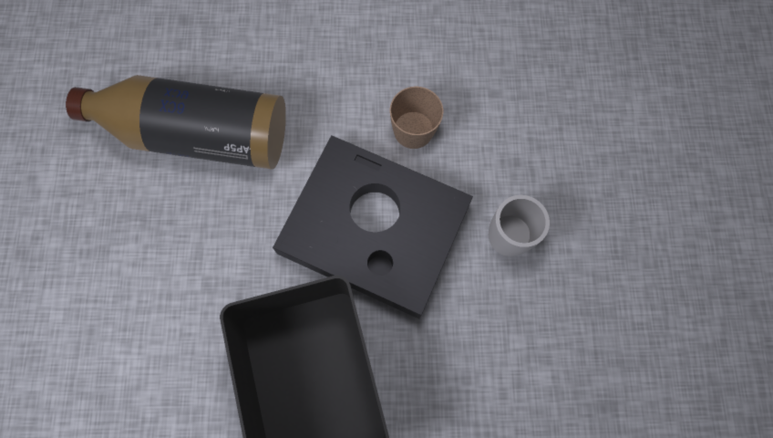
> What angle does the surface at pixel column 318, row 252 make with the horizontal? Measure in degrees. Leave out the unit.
0
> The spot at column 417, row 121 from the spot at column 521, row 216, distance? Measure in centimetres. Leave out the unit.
13.6
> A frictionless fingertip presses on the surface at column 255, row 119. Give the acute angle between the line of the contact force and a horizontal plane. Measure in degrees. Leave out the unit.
83
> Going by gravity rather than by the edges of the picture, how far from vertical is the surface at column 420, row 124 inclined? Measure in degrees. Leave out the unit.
90
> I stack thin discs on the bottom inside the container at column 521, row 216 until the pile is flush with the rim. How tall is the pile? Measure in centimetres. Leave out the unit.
4.4
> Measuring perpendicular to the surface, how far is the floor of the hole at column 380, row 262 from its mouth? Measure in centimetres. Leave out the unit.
2.4
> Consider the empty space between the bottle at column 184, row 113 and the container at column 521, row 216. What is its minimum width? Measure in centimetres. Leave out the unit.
20.3
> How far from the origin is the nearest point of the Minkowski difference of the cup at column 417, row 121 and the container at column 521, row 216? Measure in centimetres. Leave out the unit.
9.0
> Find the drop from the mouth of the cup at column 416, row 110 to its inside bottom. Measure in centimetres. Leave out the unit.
4.1
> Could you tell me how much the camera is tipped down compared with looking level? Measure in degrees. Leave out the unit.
74
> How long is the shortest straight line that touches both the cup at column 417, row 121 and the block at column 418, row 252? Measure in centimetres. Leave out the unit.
2.5
